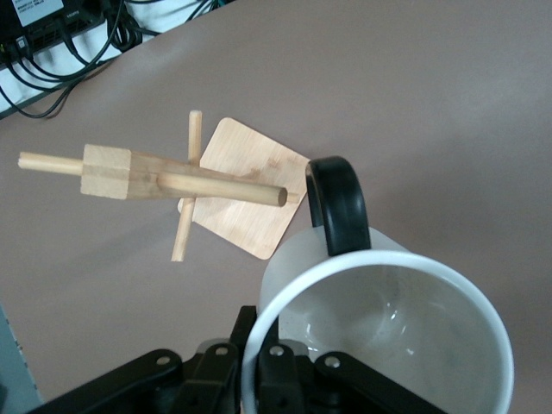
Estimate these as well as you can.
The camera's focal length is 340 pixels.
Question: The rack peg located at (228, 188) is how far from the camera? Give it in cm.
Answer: 17 cm

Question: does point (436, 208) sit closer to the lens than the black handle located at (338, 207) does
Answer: no

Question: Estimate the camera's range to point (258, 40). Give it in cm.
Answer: 49 cm

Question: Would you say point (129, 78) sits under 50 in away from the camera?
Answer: yes

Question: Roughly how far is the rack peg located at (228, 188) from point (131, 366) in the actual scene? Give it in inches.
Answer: 4 in

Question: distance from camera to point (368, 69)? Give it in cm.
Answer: 47 cm

